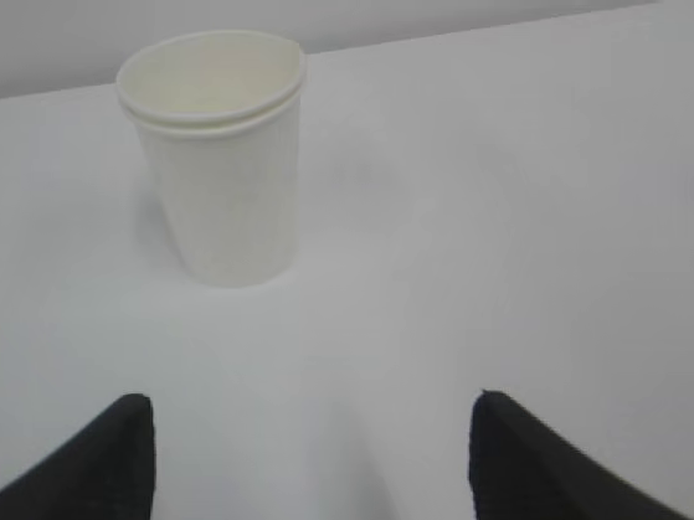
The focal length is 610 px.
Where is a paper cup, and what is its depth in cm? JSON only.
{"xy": [217, 154], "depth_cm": 21.1}
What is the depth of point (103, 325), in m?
0.25
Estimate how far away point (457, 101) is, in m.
0.37
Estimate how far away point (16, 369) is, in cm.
23.2
